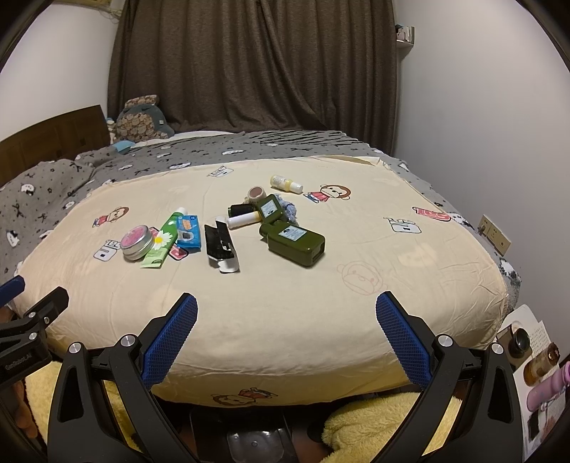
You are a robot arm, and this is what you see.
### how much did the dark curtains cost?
can't tell from the photo

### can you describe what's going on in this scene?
it's a bedroom with a bed covered in a cream sheet with little cartoon prints, and a bunch of small bottles and packets sit in the middle of it. dark curtains hang behind the bed, and black and blue gripper parts show at the edges of the view. there are also a few jars and a purple bottle off to the right.

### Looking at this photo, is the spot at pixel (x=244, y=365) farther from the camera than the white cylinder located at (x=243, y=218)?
No

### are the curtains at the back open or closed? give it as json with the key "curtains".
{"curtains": "closed"}

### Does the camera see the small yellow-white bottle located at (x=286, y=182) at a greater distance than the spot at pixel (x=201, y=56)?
No

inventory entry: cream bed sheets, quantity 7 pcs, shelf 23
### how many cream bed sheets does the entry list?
the entry lists 7 pcs of cream bed sheets.

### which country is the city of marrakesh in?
morocco

